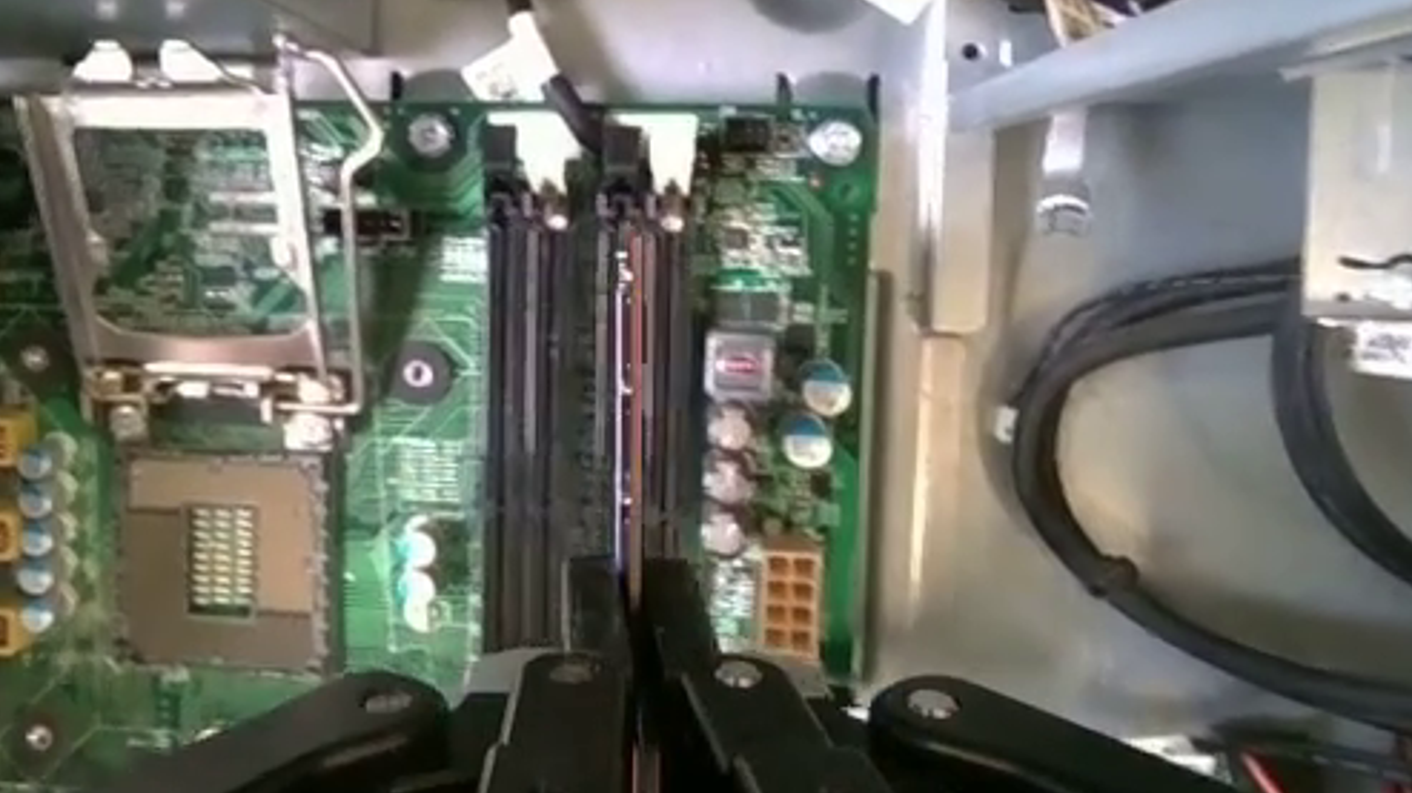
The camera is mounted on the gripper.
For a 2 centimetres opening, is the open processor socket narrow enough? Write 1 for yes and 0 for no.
0

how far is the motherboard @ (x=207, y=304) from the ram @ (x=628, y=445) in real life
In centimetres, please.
8.2 centimetres

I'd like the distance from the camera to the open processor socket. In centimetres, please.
21.3 centimetres

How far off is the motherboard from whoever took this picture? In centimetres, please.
21.0 centimetres

